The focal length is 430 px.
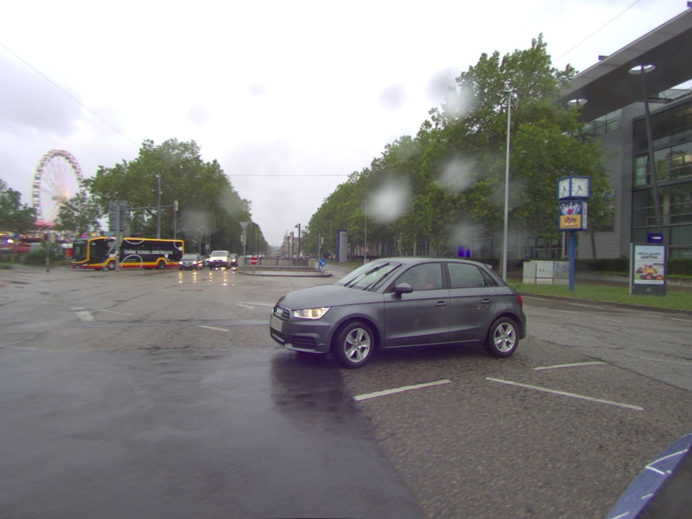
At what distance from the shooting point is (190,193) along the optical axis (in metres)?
63.3

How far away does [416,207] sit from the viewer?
126 ft

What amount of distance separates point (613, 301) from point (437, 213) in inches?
688

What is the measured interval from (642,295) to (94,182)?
57402 millimetres

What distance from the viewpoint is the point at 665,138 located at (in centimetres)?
4560

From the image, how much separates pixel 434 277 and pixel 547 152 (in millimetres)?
26217

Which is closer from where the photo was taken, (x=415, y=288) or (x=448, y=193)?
(x=415, y=288)

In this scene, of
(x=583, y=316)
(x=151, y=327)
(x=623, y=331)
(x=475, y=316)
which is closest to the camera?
(x=475, y=316)

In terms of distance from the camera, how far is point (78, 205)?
46.7 metres

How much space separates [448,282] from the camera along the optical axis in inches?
243

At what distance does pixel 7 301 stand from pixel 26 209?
49890mm

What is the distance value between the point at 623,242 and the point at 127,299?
51.4 m

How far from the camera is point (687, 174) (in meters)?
43.1

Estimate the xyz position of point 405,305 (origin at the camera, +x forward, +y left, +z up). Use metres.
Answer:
(5.72, -0.78, -0.58)

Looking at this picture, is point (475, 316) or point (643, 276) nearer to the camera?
point (475, 316)

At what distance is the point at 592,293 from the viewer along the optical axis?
19736mm

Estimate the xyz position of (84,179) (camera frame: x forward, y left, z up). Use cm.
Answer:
(5216, 3327, 975)

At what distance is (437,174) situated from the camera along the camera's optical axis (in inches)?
1360

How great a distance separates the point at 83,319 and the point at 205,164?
5398cm

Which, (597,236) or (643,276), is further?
(597,236)

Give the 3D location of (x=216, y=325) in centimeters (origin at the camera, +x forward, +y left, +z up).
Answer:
(789, 242, -120)

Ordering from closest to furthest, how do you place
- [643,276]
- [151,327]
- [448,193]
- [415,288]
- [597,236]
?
1. [415,288]
2. [151,327]
3. [643,276]
4. [448,193]
5. [597,236]

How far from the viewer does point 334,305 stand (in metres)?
5.40
